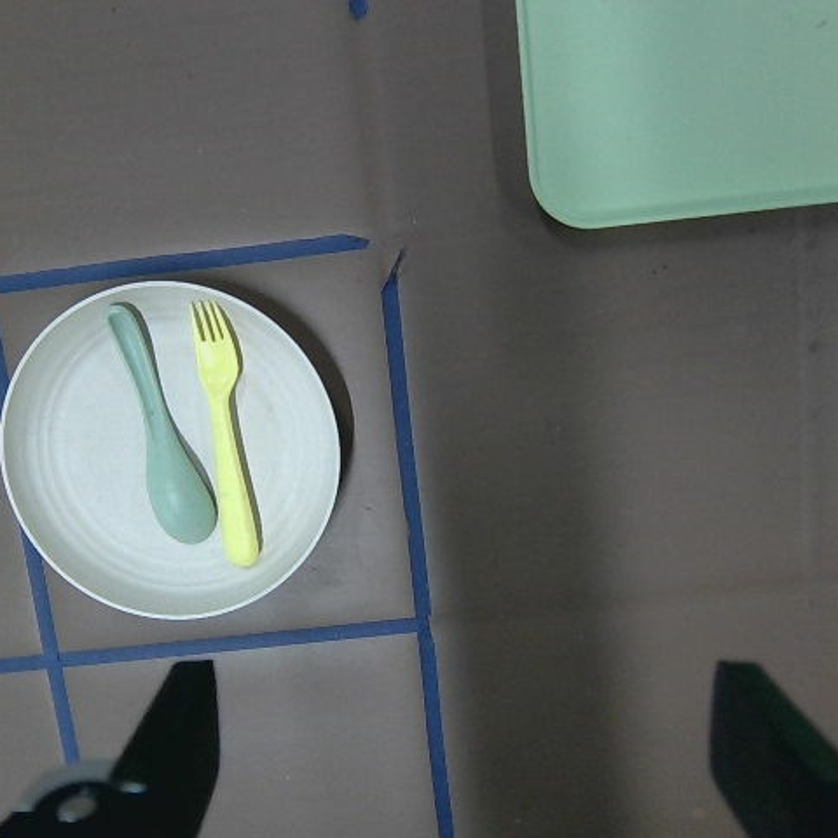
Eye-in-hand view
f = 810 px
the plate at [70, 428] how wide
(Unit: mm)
198 mm
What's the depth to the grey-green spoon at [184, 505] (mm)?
489 mm
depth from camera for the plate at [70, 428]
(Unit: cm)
49.0 cm
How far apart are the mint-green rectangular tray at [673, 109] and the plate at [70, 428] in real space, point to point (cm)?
39.6 cm
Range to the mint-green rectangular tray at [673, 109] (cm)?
45.3 cm
